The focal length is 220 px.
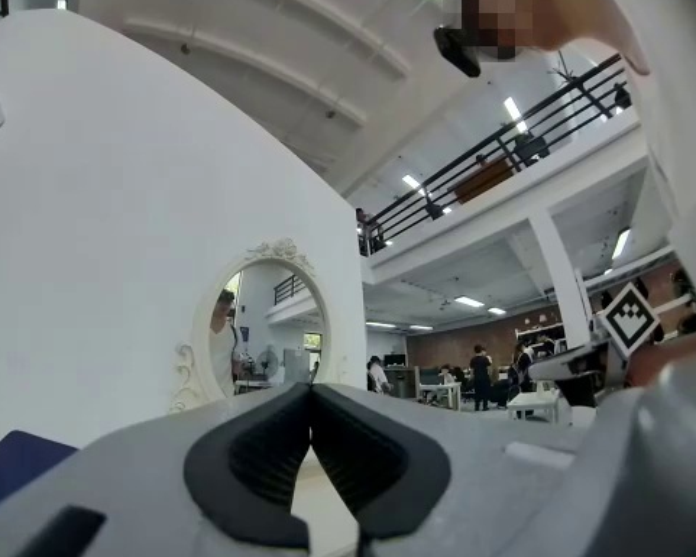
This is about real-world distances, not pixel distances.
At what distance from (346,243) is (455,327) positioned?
6.472 m

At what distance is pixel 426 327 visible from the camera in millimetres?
6259

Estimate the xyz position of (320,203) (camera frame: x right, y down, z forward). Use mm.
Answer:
(-142, -412, 1148)

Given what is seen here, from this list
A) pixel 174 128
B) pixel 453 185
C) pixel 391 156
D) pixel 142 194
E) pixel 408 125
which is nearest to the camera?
pixel 142 194

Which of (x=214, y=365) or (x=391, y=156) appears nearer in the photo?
(x=214, y=365)

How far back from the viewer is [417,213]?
11.638ft

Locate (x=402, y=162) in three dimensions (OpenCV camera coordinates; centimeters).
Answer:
(137.5, -273.6, 489.8)

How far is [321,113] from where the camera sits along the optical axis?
4.182 metres

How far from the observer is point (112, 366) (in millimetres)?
371

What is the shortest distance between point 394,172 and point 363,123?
4.538 feet

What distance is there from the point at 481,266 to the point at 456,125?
297.6 centimetres

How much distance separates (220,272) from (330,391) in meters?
0.722

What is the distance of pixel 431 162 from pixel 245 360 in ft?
18.750

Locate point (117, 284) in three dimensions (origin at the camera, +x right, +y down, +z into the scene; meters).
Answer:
(-0.673, 0.019, 0.433)

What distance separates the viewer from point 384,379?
407.9 cm

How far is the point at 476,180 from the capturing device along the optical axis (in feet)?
9.027

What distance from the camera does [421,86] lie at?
348.8cm

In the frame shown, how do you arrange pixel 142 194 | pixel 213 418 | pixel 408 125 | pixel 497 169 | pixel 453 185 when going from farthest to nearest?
pixel 408 125
pixel 453 185
pixel 497 169
pixel 142 194
pixel 213 418

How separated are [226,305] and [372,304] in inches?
187.50

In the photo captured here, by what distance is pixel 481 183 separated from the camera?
2.693 metres

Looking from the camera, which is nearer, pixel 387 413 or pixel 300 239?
pixel 387 413

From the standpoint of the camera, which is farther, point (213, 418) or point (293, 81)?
point (293, 81)

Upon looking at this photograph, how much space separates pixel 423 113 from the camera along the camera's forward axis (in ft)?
11.565
